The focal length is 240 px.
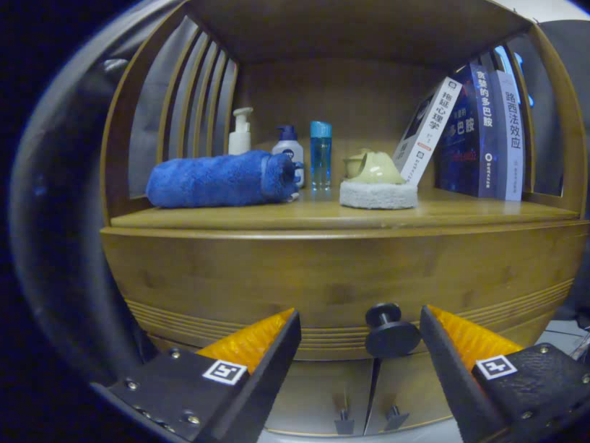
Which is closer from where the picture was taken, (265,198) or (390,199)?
(390,199)

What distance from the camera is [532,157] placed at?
201mm

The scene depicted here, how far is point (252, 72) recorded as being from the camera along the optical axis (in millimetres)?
467

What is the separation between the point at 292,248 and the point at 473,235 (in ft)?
0.445

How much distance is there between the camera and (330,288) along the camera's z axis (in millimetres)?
161

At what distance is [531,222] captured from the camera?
137mm

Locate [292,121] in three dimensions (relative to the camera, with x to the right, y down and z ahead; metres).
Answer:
(-0.019, -0.252, 0.486)

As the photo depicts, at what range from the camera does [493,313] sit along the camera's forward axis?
0.494ft

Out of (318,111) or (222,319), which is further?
(318,111)

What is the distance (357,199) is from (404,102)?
423 millimetres

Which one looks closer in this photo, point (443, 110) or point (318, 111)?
point (443, 110)

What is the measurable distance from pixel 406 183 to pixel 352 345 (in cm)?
17.1

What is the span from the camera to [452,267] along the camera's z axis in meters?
0.148

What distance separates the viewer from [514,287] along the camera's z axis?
146 mm

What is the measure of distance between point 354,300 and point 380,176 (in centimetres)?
12.4

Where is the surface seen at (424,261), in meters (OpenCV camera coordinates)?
(0.092, 0.034, 0.149)

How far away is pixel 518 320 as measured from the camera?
147mm
